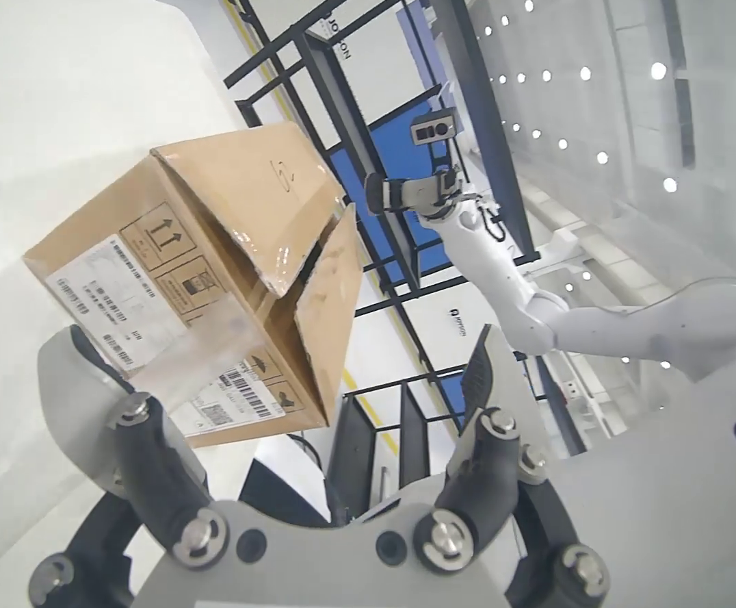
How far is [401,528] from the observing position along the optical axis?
60mm

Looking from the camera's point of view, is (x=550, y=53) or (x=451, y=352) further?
(x=550, y=53)

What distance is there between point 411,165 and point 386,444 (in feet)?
7.632

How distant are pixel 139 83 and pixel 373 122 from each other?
2.755m

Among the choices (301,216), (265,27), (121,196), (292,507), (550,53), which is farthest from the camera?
(550,53)

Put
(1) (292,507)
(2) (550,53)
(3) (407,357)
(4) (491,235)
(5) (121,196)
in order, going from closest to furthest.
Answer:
(5) (121,196) → (4) (491,235) → (1) (292,507) → (3) (407,357) → (2) (550,53)

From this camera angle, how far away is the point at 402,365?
339.4 cm

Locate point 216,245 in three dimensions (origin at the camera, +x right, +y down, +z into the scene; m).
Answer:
(-0.099, -0.039, 0.205)

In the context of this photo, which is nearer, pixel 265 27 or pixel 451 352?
pixel 265 27

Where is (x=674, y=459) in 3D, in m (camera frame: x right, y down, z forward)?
(0.336, 0.169, 0.369)

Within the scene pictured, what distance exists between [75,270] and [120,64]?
332 millimetres

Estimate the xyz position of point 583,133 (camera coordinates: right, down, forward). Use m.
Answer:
(3.080, -2.444, 5.007)

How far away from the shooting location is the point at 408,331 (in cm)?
381.4

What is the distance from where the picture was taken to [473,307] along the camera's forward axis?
3558 millimetres

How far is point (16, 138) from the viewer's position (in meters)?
0.229

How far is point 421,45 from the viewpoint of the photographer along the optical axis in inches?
98.97

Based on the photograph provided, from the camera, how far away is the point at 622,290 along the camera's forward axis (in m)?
4.856

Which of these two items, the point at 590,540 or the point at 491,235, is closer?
the point at 590,540

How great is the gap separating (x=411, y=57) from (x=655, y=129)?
338.5 cm

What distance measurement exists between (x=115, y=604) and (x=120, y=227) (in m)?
0.210

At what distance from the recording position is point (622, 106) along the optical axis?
426.0cm

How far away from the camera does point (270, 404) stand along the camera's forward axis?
10.51 inches
